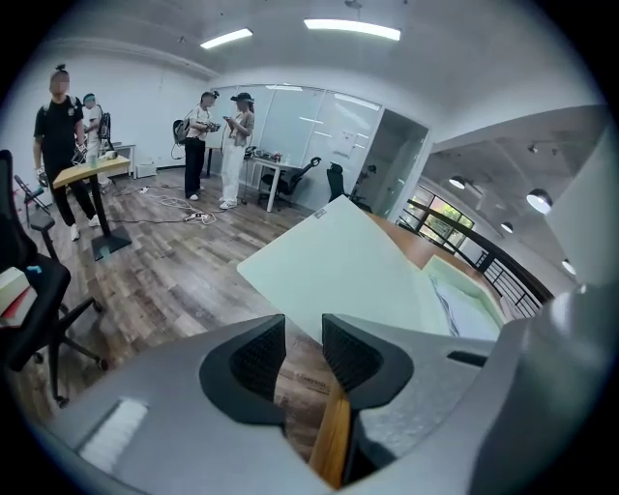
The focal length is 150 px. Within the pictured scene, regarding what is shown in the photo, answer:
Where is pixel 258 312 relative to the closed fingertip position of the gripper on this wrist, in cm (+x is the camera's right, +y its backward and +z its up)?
(-33.9, -80.6, -41.4)

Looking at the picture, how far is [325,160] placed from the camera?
8.402 feet

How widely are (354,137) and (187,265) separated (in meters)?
3.063

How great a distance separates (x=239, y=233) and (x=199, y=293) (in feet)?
2.798

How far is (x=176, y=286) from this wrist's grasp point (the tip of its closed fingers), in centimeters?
121.3

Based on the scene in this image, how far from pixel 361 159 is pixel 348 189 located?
2.010 ft

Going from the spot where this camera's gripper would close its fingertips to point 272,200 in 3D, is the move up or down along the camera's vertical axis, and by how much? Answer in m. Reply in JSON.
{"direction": "up", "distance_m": 0.734}

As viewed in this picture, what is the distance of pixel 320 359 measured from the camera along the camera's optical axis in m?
0.791

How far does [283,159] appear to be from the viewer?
2.449 meters

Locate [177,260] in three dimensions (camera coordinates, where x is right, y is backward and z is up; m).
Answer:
(-1.097, -0.992, -0.136)

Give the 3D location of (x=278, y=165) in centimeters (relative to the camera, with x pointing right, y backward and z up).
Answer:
(-41.9, -193.1, 113.5)

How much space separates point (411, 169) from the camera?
217.8 centimetres

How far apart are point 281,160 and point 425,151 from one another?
2.614m

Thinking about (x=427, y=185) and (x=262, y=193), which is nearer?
(x=262, y=193)

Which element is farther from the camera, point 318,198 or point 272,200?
point 318,198

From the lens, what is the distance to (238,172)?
5.969ft

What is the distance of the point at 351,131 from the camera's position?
219.9 cm

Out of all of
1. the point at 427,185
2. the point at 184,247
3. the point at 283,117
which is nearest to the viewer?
the point at 184,247

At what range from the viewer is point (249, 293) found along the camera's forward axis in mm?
1013

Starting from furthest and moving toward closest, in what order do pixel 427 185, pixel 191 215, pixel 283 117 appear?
pixel 427 185 > pixel 283 117 > pixel 191 215

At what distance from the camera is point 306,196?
299.0cm

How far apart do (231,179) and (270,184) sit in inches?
26.74

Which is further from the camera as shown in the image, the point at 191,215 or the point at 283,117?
the point at 283,117

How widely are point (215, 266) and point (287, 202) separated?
2171 mm

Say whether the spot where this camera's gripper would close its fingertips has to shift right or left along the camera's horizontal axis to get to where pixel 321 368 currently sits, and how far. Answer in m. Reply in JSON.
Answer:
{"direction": "right", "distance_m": 0.081}

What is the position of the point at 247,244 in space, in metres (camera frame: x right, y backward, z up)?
(-0.632, -1.470, 0.004)

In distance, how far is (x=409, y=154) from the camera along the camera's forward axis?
251.3 centimetres
